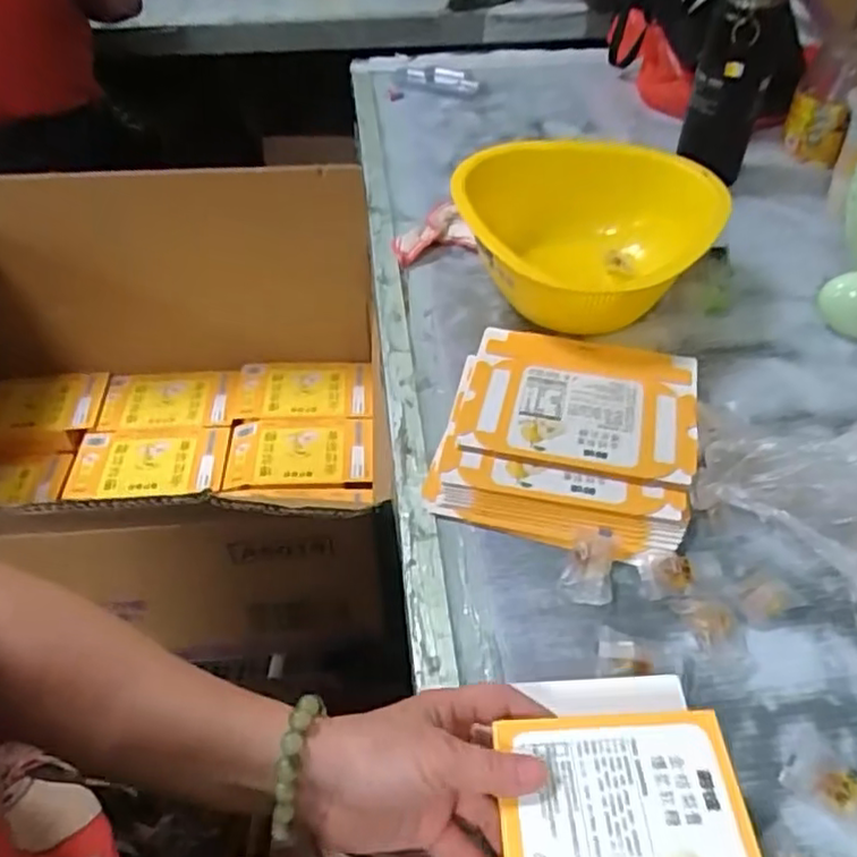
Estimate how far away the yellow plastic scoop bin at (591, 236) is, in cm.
64.1
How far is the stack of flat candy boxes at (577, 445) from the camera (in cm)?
52.9
